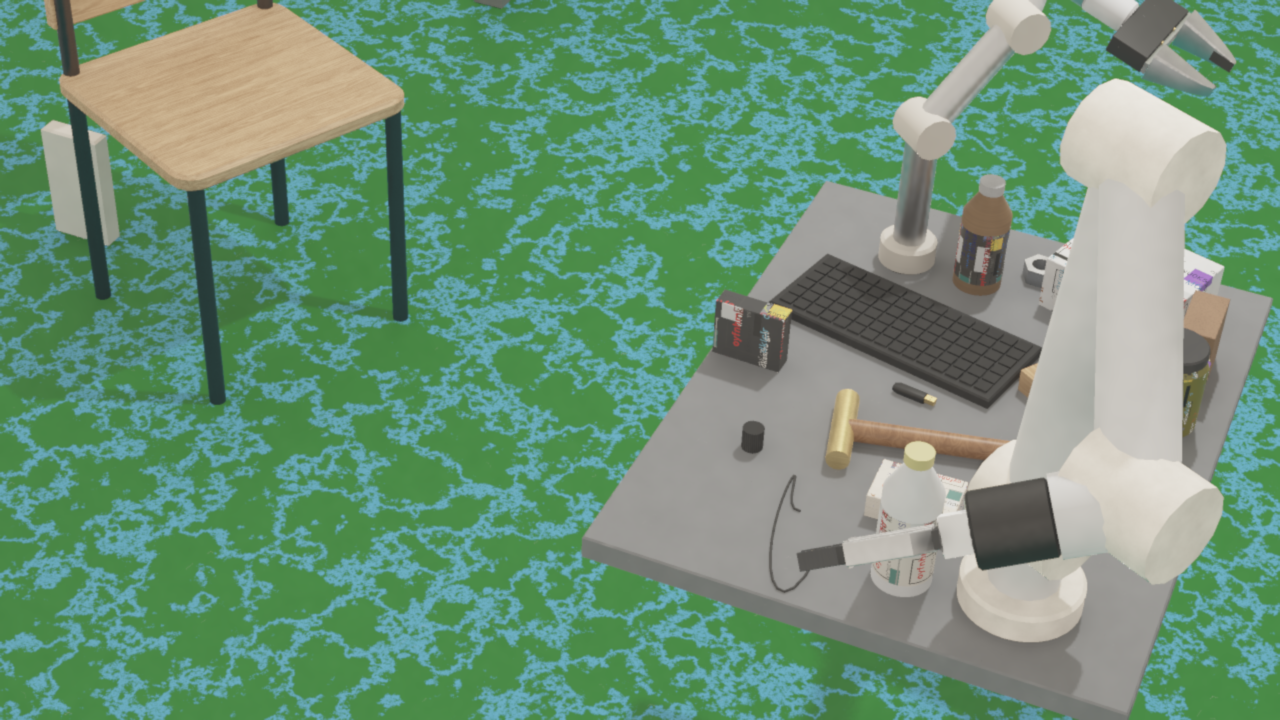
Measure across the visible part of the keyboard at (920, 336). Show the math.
True size ≈ 30.0 cm
Edges: (793, 281), (1016, 378)
Apparent size = √((1016 - 793)² + (378 - 281)²) = 243 px
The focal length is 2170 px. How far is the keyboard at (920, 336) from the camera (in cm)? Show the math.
Distance = focal length · true size / apparent size = 2170 · 30.0 / 243 = 267.9 cm
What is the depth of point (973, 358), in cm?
250.9
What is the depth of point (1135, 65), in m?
2.718
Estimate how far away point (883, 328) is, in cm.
254.8
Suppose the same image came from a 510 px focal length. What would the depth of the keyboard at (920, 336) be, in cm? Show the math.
Distance = focal length · true size / apparent size = 510 · 30.0 / 243 = 63.0 cm
